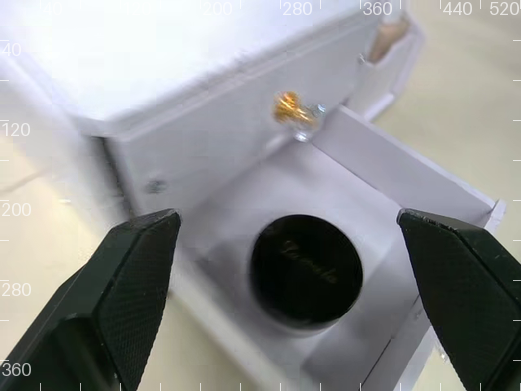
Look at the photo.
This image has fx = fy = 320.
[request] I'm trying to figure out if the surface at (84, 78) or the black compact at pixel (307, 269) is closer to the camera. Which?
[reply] The surface at (84, 78).
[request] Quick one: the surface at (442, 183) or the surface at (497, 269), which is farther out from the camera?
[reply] The surface at (442, 183).
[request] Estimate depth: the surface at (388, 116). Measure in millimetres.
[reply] About 313 mm.
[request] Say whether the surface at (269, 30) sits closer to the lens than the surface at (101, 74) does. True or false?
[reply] False.
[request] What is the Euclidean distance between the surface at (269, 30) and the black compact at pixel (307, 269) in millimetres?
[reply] About 103 mm.
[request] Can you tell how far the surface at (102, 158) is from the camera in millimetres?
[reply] About 92 mm.
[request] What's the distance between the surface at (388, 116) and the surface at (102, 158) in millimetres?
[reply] About 288 mm.
